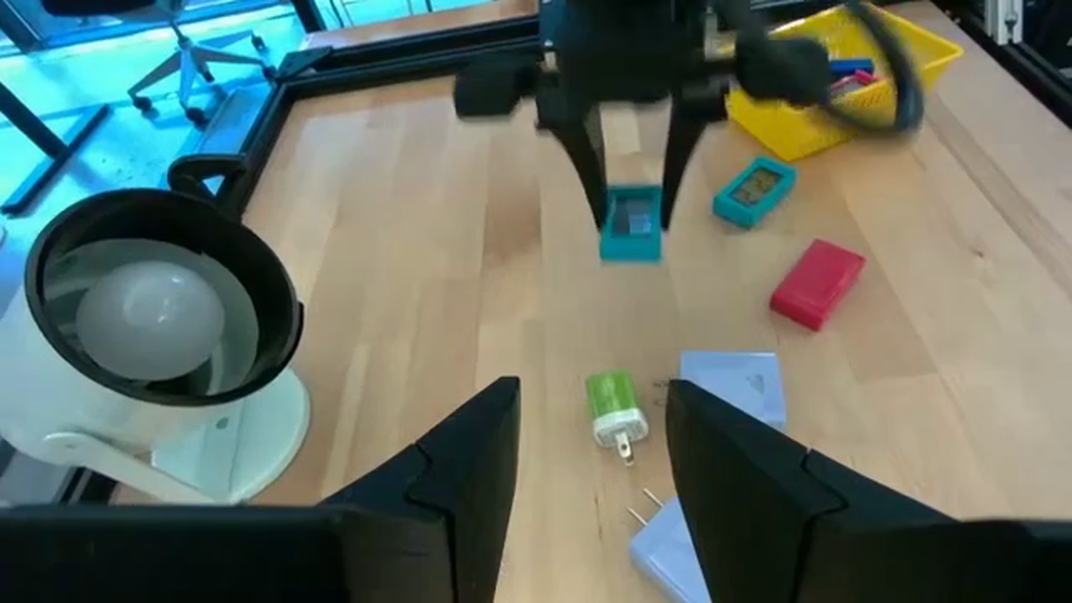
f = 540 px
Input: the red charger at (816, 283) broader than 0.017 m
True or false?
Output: true
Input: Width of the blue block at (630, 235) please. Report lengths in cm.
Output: 3.3 cm
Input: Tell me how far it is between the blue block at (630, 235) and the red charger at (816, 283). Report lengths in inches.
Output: 5.3 in
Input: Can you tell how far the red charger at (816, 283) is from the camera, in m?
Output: 0.349 m
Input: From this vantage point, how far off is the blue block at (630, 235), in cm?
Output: 30.9 cm
